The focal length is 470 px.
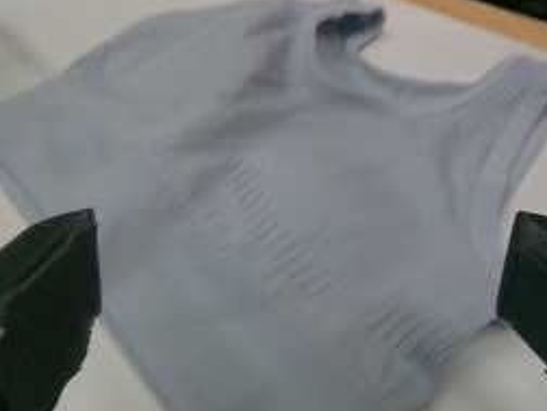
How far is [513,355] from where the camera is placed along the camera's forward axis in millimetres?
203

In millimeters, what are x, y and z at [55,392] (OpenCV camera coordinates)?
(-34, 29, 72)

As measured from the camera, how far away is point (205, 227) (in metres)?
0.235

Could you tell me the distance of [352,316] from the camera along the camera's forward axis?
207mm

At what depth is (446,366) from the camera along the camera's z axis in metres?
0.197

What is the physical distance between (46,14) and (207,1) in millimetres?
159

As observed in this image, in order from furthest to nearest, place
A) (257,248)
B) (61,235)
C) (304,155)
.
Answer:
(304,155)
(257,248)
(61,235)

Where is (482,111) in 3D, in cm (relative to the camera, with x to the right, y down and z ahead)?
(13.6, -6.1, 31.5)

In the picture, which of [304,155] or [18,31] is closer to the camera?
[304,155]

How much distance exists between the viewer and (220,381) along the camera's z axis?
7.33 inches

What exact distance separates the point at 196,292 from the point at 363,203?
9.9 cm

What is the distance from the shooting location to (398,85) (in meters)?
0.337

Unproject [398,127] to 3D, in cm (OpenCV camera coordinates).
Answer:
(7.7, -4.9, 29.8)

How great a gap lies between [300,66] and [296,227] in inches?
5.38

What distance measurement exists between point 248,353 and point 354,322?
0.048 meters

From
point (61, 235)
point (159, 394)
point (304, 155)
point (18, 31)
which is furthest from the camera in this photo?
point (18, 31)

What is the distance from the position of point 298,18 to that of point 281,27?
1.9cm

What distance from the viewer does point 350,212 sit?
0.246 m

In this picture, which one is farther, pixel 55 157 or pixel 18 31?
pixel 18 31

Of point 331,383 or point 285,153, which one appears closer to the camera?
point 331,383

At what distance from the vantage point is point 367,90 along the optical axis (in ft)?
1.082

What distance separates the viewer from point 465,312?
0.203 m

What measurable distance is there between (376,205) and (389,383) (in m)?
0.095
